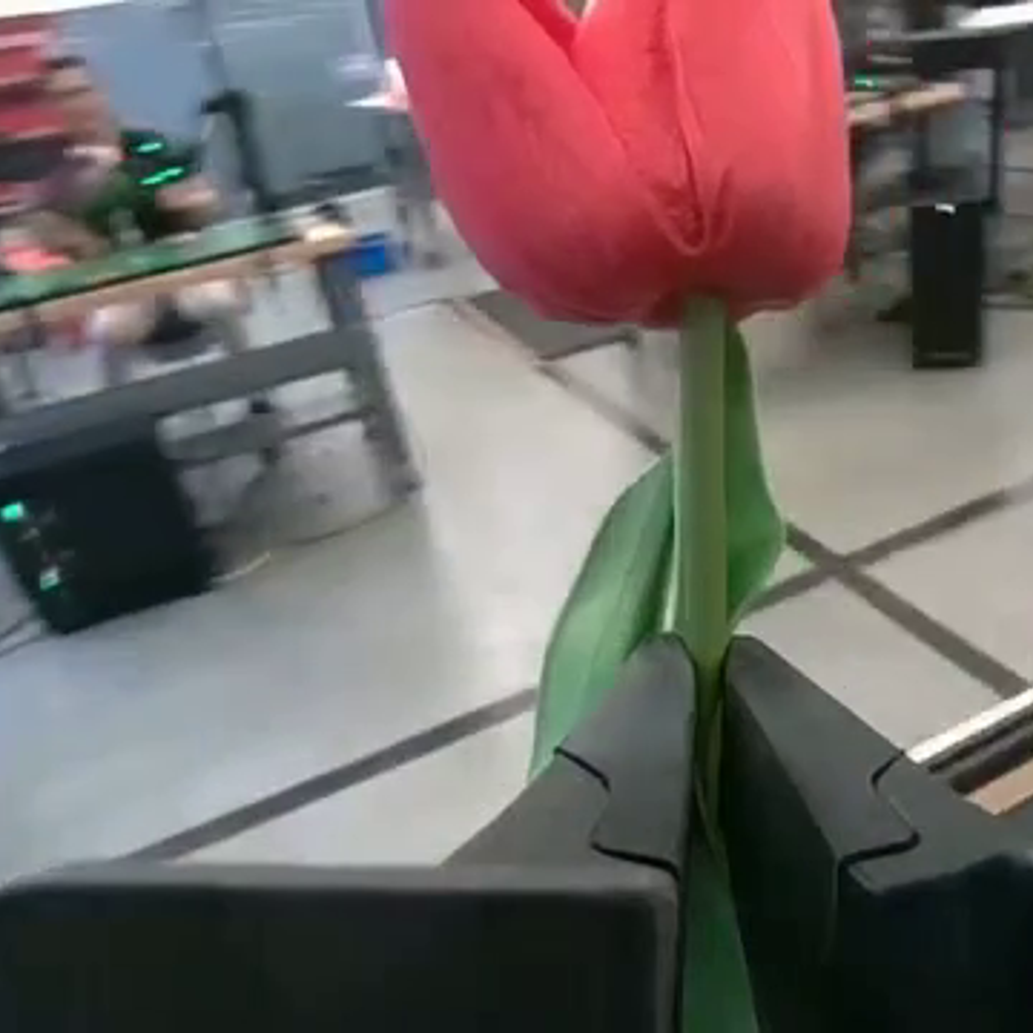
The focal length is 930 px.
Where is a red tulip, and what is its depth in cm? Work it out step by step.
Position in the image: (635, 133)
Opposite edges: (431, 162), (847, 162)
Span in pixels = 847 − 431 = 416 px
True span ≈ 4.3 cm
Depth = focal length × true span ÷ span in pixels = 930 × 4.3 ÷ 416 = 9.6 cm
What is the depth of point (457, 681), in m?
2.309
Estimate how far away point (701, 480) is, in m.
0.101
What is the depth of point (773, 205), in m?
0.090
